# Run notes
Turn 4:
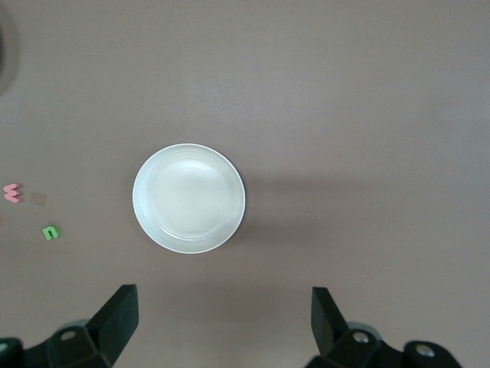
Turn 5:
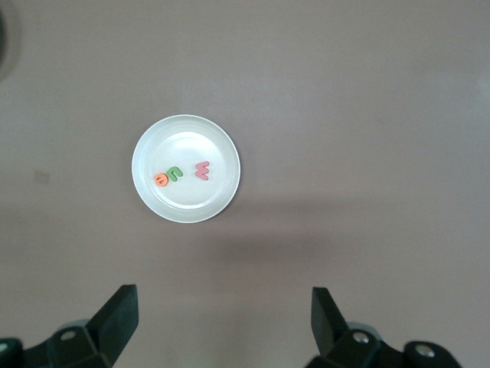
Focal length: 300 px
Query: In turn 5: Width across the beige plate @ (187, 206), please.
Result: Maybe 200 millimeters.
